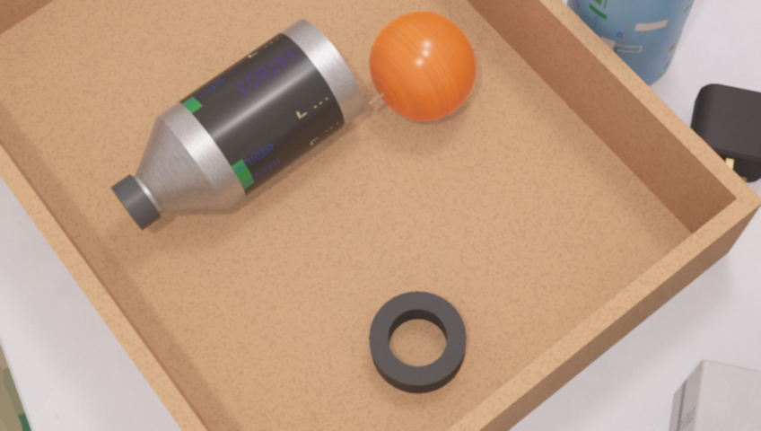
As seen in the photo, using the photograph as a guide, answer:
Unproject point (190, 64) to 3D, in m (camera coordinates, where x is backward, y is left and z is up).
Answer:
(-0.707, 0.118, 0.094)

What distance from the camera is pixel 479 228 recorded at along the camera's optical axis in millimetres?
658

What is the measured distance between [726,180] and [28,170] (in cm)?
40.2

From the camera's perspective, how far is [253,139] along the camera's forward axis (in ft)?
2.04

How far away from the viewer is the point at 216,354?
0.64 meters

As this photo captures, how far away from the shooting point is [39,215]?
23.38 inches

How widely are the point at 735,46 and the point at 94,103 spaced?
1.296ft

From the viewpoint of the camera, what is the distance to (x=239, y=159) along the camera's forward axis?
2.038 feet

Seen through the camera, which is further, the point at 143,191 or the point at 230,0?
the point at 230,0

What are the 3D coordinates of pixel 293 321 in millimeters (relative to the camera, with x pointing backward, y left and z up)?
(-641, 49, -60)

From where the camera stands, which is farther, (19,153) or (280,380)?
(19,153)

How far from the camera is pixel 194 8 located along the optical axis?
2.370 feet

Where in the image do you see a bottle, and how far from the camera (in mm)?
(242, 127), 619 mm

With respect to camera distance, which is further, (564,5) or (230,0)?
(230,0)

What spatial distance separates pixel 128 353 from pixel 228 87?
0.16m

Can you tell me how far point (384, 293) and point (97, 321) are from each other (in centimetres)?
16.5

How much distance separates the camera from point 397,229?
2.164 ft

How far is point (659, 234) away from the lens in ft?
2.14
